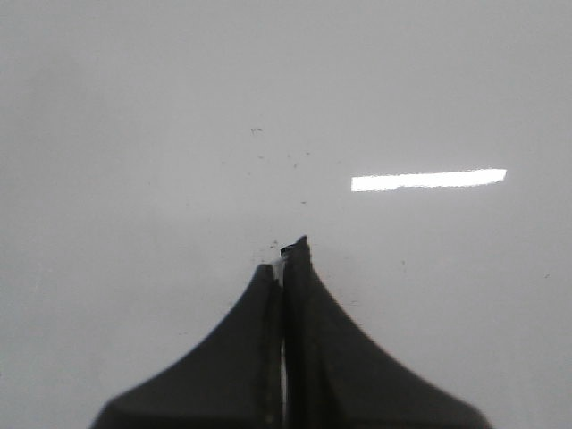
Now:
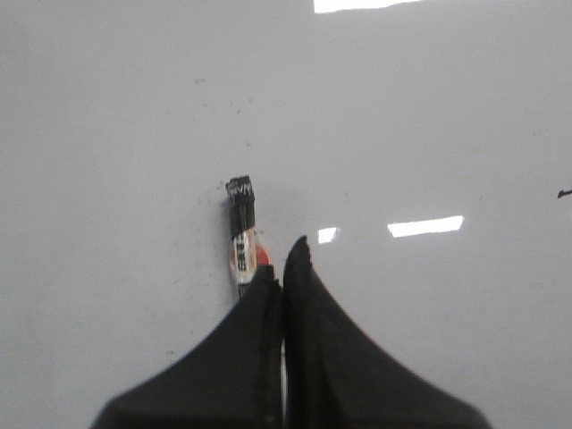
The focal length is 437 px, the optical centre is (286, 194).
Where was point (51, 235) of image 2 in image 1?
[108, 284]
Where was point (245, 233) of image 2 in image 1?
hidden
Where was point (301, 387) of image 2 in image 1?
on the gripper
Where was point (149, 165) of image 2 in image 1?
[203, 219]
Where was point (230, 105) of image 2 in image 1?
[287, 159]
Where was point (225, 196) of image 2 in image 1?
[279, 256]
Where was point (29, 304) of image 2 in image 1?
[88, 349]
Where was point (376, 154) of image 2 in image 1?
[443, 220]
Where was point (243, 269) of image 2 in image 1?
hidden
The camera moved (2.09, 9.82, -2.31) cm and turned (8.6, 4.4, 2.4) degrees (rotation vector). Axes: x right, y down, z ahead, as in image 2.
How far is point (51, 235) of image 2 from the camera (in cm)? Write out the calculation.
Match in image 1: (108, 284)
Lens distortion: small
Corrected for the turn = (108, 284) rotated by (-8.6, -4.4, -2.4) degrees = (64, 369)
Disparity in y = 369 - 235 = 134 px
Pixels from centre = 369 - 194 = 175 px
Depth = (focal length × move down - pixels from centre × move ahead) / disparity = (437 × 9.82 - 175 × (-2.31)) / 134 = (4291.34 - (-404.25)) / 134 = 4695.59 / 134 = 35.0 cm
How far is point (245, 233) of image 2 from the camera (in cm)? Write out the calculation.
Match in image 1: hidden, so can't triangulate
Estimated depth ≈ 32.3 cm
